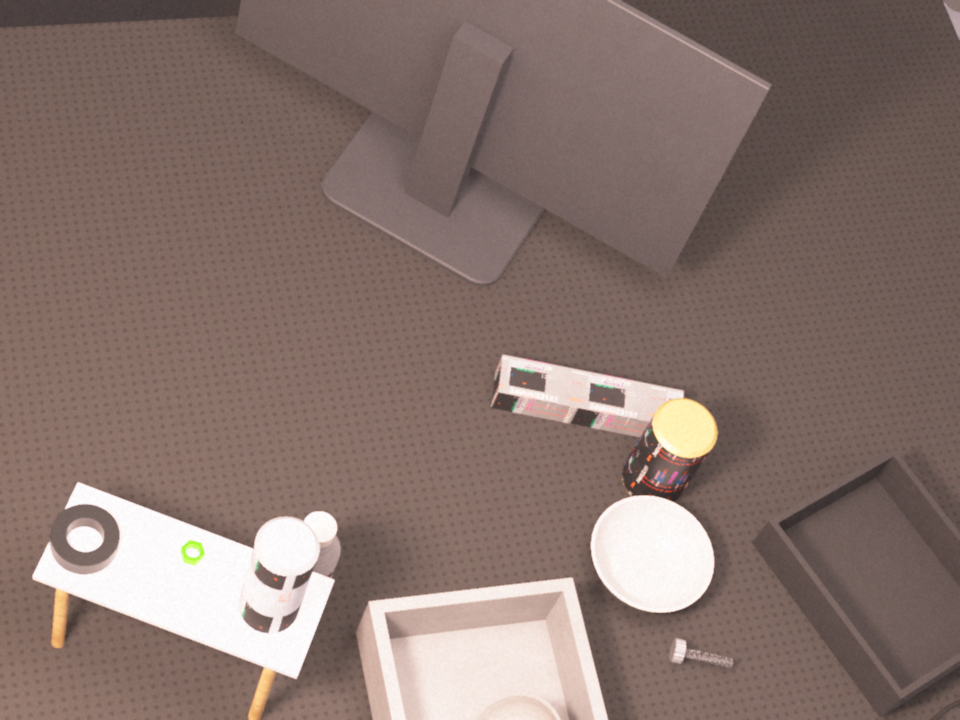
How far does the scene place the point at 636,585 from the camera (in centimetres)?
203.8

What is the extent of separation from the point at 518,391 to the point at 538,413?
4.0 cm

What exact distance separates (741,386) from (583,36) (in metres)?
0.459

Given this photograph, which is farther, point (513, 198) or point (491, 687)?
point (513, 198)

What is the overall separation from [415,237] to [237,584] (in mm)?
533

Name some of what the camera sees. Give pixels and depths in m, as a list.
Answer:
- bowl (652, 554): 2.060 m
- box (577, 396): 2.096 m

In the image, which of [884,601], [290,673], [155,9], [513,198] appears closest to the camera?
[290,673]

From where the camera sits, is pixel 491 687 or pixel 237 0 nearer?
pixel 491 687

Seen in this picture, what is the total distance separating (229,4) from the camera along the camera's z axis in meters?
3.204

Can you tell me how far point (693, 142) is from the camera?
197.0 cm

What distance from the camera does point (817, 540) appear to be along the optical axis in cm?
211.0

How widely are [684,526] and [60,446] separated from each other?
0.624m

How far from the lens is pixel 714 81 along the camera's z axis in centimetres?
189.5

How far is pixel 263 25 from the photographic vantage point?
2153mm

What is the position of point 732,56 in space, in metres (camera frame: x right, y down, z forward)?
(0.299, -0.360, 2.420)

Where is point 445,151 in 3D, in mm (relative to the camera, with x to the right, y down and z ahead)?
(-36, -217, 2120)

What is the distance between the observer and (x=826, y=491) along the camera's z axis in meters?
2.082

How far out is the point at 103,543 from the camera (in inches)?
69.33
